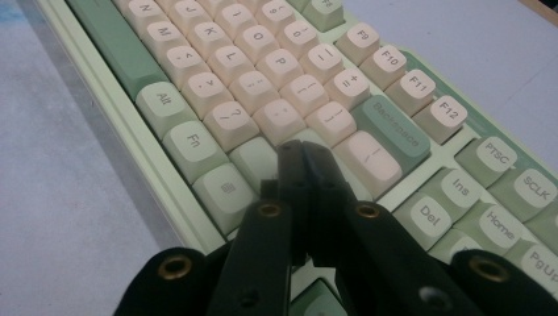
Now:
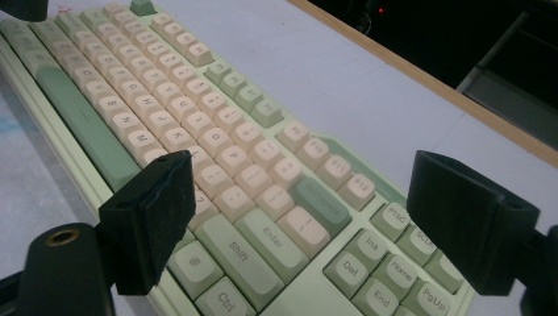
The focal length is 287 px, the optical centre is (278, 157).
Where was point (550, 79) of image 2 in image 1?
out of view
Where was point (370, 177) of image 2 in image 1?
[460, 102]
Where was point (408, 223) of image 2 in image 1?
[510, 166]
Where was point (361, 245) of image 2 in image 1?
[445, 187]
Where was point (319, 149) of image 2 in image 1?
[393, 60]
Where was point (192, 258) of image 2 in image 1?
[225, 183]
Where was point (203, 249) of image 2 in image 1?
[238, 174]
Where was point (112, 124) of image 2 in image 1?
[128, 13]
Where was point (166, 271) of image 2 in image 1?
[192, 197]
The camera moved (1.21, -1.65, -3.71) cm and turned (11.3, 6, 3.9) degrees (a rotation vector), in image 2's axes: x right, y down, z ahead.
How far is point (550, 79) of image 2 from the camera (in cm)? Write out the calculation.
Same point in image 1: out of view, so can't triangulate
Depth ≈ 121.3 cm
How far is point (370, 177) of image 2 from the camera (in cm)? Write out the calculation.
Same point in image 1: (460, 102)
Lens distortion: small
Corrected for the turn = (460, 102) rotated by (-11.3, -6, -3.9) degrees = (415, 150)
Parallax in x = 415 - 370 = 45 px
Pixels from centre = 415 - 278 = 137 px
Depth = (focal length · move right - pixels from centre · move ahead) / parallax = (287 · 1.21 - 137 · (-3.71)) / 45 = (347.27 - (-508.27)) / 45 = 855.54 / 45 = 19.0 cm
